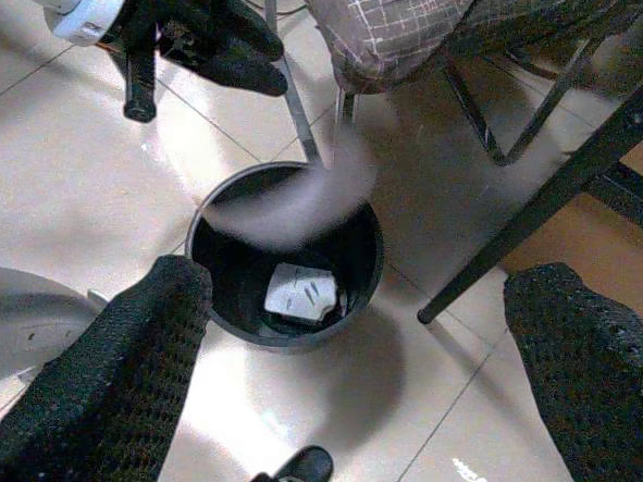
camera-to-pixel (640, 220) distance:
0.333 m.
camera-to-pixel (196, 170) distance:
0.874 m.
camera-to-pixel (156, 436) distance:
0.075 m.
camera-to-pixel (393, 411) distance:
0.707 m.
